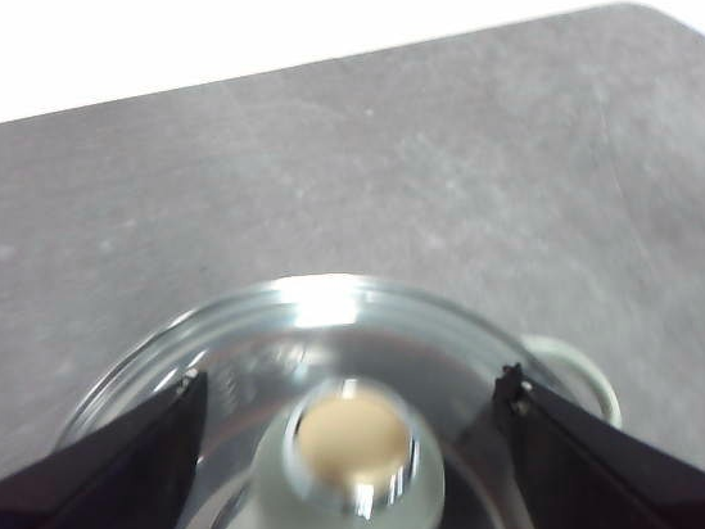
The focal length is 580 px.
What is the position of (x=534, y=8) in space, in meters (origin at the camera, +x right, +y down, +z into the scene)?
(0.260, -0.365, 0.838)

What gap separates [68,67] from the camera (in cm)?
59.9

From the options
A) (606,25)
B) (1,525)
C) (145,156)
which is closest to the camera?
(1,525)

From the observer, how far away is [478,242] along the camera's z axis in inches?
20.88

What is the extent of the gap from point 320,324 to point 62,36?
1.478 feet

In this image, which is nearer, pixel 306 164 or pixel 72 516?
pixel 72 516

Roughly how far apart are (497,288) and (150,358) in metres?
0.307

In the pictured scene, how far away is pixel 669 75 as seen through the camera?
2.470ft

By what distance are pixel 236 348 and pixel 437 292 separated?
0.743ft

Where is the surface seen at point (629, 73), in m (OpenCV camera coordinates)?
(0.352, -0.243, 0.747)

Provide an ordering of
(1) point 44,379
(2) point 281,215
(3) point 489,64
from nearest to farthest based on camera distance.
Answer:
(1) point 44,379, (2) point 281,215, (3) point 489,64

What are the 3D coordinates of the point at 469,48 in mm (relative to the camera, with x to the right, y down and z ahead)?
(154, -285, 774)

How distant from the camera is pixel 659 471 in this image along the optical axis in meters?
0.070

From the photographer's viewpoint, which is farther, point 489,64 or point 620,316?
point 489,64

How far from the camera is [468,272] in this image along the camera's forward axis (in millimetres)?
504

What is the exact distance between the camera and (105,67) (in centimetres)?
61.6

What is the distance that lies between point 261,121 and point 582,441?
1.956 feet

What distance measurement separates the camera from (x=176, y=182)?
1.836 ft

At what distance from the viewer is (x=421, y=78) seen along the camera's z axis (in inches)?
28.17

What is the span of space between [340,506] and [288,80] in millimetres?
591

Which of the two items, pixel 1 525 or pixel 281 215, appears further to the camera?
pixel 281 215

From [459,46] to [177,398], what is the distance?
76.2 cm

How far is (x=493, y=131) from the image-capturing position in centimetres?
64.7
